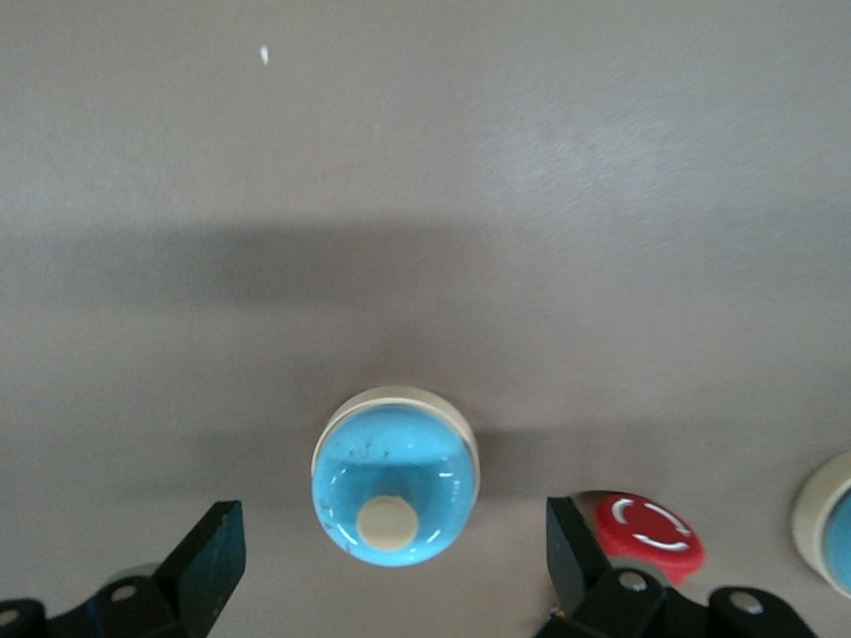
Operator: The red button sits on which side of the fingers, left or right?
Robot: Should be right.
Operator: need to line up on the blue bell, how much each way
Report lengths in cm.
Robot: Approximately 0.0 centimetres left and 0.8 centimetres up.
Operator: How far must the jaws travel forward to reach the level of the blue bell in cm?
Robot: Estimated 0.6 centimetres.
Operator: What is the forward (approach-axis) distance from the jaw tips to the red button in cm?
Robot: Approx. 1.6 centimetres.
